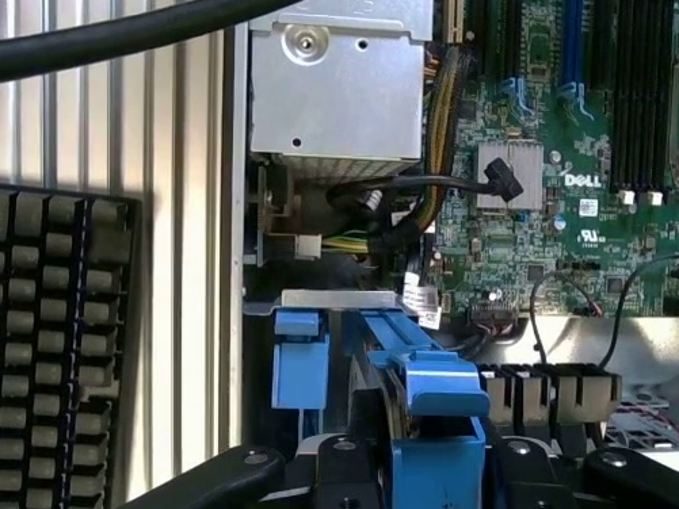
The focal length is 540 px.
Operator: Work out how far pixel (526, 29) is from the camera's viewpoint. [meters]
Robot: 0.345 m
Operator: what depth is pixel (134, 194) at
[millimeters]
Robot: 359 mm
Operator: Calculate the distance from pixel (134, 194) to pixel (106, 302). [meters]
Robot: 0.075 m
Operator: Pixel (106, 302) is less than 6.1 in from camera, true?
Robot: No
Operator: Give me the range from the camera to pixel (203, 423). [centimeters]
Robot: 36.4 cm
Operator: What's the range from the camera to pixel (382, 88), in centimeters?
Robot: 19.6 cm
